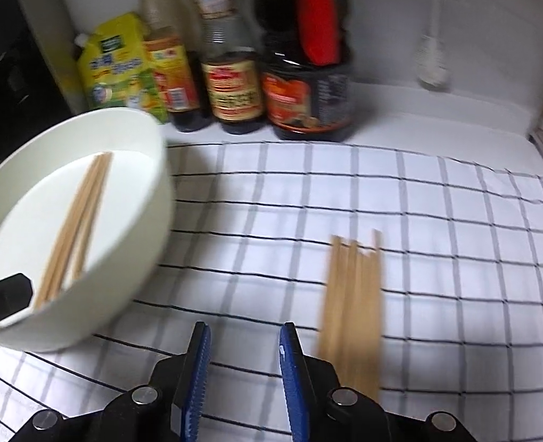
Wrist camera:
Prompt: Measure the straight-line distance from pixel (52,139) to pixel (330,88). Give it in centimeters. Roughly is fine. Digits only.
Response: 34

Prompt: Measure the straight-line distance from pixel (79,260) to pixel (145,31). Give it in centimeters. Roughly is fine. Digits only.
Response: 27

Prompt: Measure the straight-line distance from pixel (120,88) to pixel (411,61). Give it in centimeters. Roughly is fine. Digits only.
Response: 40

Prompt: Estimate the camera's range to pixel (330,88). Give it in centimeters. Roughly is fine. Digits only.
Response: 31

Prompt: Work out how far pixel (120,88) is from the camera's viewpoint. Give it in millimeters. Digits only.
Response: 412

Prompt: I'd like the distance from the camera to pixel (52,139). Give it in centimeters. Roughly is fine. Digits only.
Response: 34

